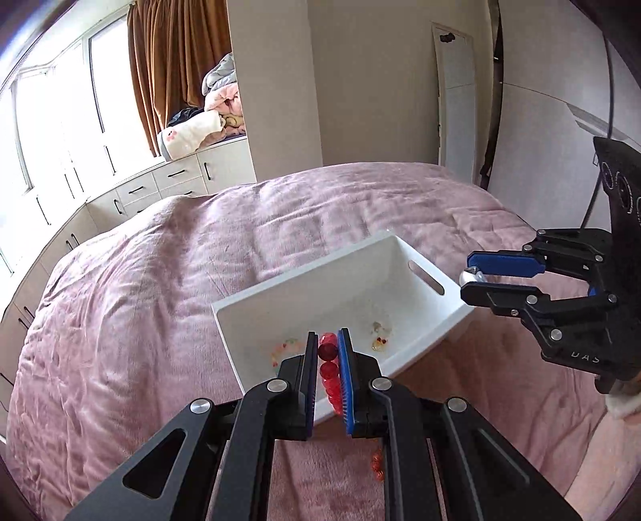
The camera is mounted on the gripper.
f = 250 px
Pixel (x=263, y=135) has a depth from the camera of 110.0 centimetres.
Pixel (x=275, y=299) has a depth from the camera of 32.6 centimetres.
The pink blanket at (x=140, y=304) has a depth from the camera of 38.2 centimetres.
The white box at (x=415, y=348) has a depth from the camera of 23.8 centimetres.
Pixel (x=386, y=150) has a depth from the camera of 138.6 centimetres.
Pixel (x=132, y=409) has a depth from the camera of 24.8 centimetres.
